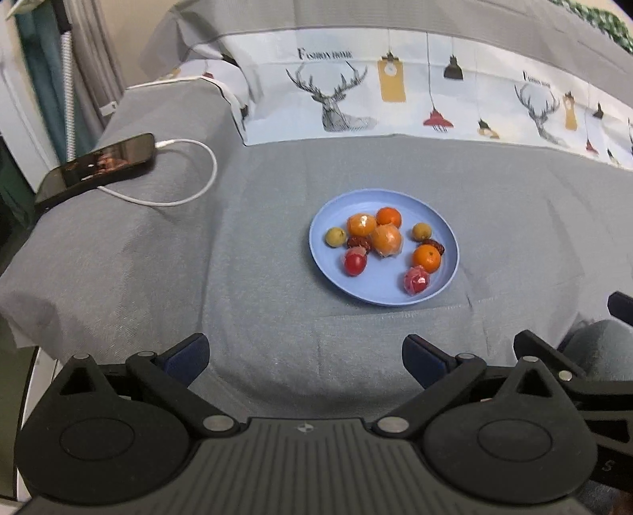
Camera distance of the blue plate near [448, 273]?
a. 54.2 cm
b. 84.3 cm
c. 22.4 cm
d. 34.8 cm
d
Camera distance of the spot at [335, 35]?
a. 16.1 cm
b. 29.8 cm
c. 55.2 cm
c
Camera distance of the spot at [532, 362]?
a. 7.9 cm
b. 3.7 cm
a
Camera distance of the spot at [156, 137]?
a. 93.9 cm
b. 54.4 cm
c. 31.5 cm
c
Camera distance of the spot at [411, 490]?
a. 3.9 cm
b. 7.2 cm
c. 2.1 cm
a
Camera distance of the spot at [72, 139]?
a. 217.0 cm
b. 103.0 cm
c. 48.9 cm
c
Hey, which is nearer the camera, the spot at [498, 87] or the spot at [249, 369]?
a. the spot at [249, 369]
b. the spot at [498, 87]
a
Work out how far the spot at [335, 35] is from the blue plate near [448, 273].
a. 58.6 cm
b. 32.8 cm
a
